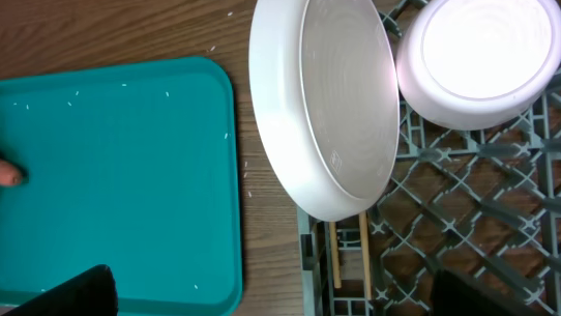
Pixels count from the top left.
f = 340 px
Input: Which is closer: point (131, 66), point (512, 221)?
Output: Going with point (512, 221).
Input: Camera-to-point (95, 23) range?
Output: 42.2 cm.
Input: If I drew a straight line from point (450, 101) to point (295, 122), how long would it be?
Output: About 13.8 cm.
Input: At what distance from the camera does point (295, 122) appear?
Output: Roughly 17.7 cm.
